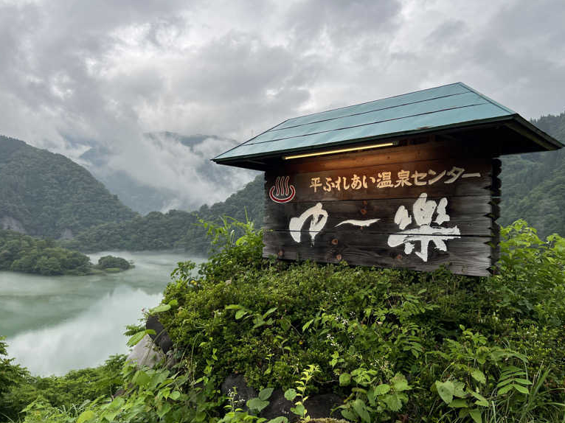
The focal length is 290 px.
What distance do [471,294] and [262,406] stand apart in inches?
97.2

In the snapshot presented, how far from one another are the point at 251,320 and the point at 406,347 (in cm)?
164

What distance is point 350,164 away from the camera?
4.48 metres

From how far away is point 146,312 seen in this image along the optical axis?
13.6 feet

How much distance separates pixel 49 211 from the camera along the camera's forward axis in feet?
234

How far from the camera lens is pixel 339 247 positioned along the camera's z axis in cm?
449

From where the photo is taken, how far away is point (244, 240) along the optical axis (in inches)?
229

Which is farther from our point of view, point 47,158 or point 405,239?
point 47,158

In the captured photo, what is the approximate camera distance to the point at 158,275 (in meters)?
58.4

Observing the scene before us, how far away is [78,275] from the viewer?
151 ft

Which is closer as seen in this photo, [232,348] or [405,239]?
[232,348]

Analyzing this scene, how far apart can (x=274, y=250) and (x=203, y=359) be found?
235cm

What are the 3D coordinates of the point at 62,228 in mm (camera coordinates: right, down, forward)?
(-51732, 4060, 69349)

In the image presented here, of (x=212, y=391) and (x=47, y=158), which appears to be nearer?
(x=212, y=391)

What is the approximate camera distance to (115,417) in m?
2.31

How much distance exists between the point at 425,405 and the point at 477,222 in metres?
2.28

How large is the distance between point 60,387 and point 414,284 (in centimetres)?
1073

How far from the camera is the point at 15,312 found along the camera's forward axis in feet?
128

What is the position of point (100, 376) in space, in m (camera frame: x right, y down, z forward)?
(-5.57, 5.07, 9.08)

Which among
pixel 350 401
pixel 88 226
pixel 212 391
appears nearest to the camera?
pixel 350 401

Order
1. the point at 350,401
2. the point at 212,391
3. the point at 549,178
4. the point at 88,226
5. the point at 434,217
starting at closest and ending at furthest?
the point at 350,401 → the point at 212,391 → the point at 434,217 → the point at 549,178 → the point at 88,226

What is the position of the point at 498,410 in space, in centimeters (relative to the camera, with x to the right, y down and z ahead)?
(144, 132, 195)

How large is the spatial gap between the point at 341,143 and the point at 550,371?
2.86 metres
